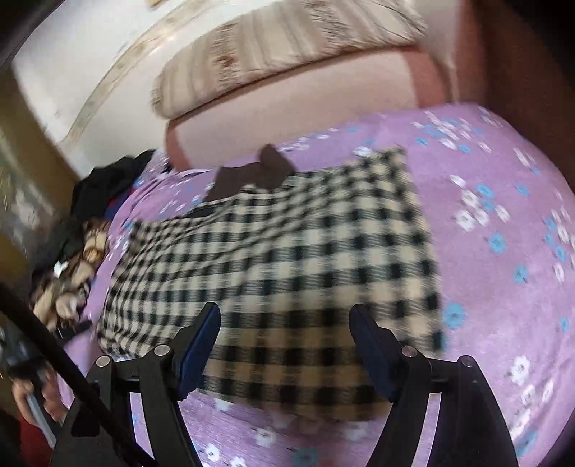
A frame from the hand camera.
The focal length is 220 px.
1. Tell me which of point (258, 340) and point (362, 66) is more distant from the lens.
Point (362, 66)
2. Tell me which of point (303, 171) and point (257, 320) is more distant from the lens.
Point (303, 171)
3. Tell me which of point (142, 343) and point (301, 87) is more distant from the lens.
Point (301, 87)
